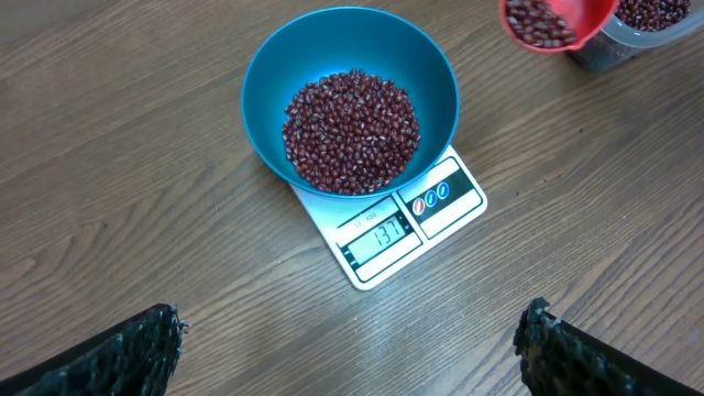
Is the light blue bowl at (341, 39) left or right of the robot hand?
left
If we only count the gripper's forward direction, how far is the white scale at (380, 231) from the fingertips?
21.3 centimetres
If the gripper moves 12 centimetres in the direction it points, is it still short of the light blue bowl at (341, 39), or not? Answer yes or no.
yes
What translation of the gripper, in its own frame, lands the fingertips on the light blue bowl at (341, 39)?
1.1 centimetres to the left, 6.1 centimetres up, 28.1 centimetres forward
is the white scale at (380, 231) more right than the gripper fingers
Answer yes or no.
yes
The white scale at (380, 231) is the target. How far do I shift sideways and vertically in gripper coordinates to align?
2.5 centimetres to the right, 10.0 centimetres down
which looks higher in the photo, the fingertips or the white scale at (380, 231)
the white scale at (380, 231)
